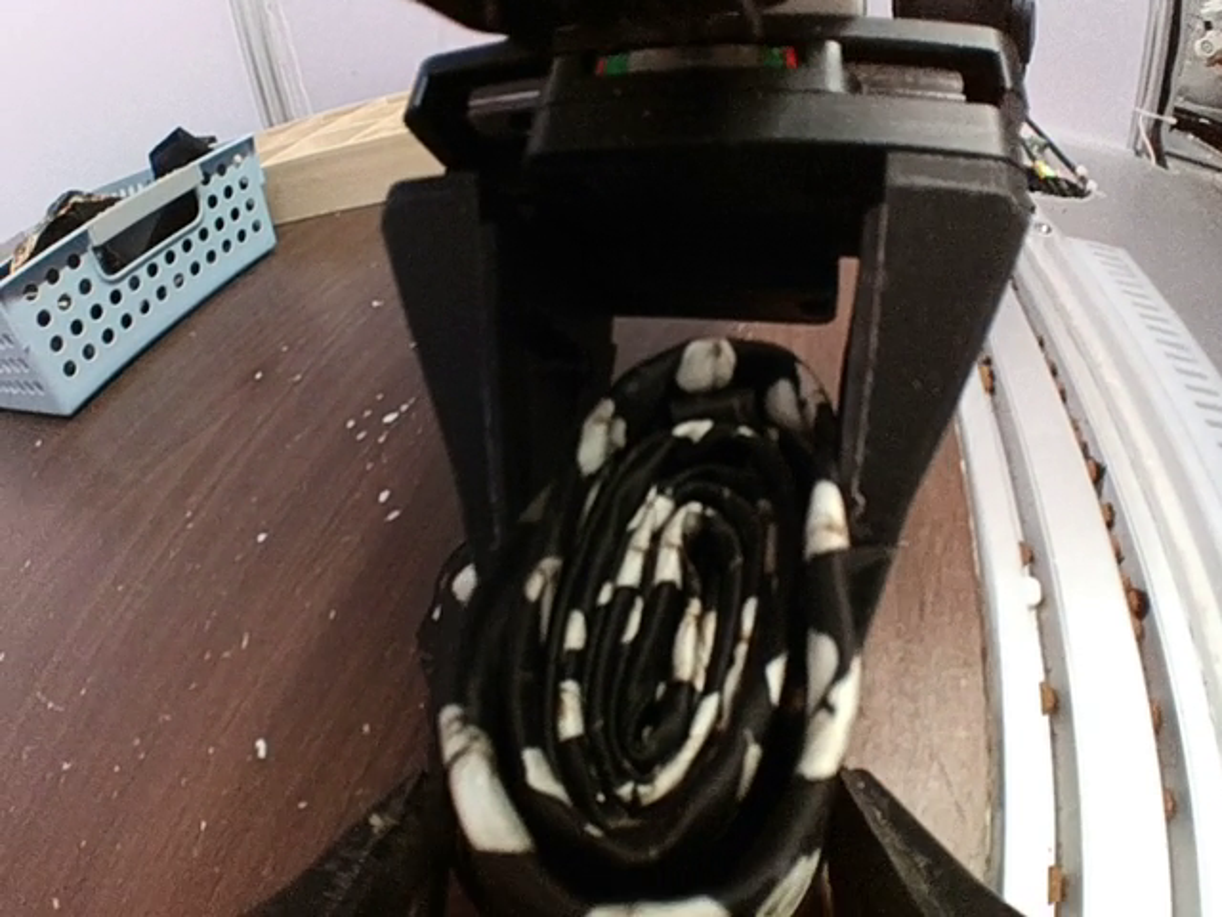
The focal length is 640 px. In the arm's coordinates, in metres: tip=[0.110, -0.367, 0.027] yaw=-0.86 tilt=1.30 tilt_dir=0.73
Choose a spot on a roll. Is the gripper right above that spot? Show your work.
Roll: pixel (659, 633)
Going straight down, the gripper lands at: (634, 805)
Offset right in the image: about 0.006 m
Offset up in the image: about 0.013 m
Image right, in the arm's axes = (cos(yaw), sin(yaw)) = (cos(-0.86), sin(-0.86)) = (0.652, -0.758)
Image up, in the arm's axes = (-sin(yaw), cos(yaw)) = (0.758, 0.652)
Move = offset right * image right + offset up * image up = 0.006 * (0.652, -0.758) + 0.013 * (0.758, 0.652) = (0.014, 0.004) m
Goal = tip + move = (0.110, -0.367) + (0.014, 0.004) = (0.124, -0.363) m
Distance to move = sqrt(0.014^2 + 0.004^2) = 0.015 m
Lined up (within 0.02 m)? 0.015 < 0.02, so yes
